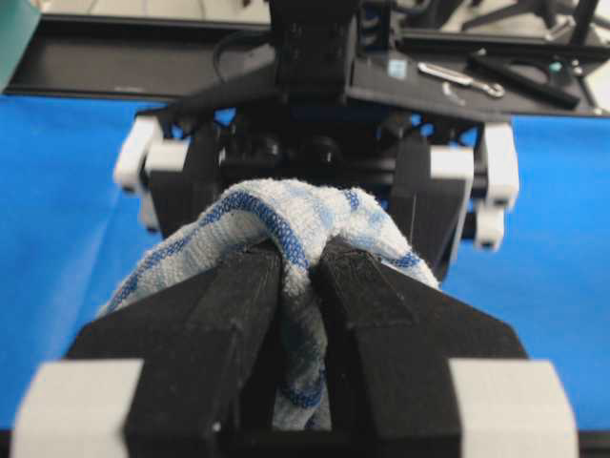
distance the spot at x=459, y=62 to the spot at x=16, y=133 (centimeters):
54
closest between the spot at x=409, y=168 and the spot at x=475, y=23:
spot at x=409, y=168
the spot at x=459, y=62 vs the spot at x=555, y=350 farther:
spot at x=459, y=62
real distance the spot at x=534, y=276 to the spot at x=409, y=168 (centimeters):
35
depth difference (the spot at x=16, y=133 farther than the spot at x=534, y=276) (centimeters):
11
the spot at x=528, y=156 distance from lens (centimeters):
64
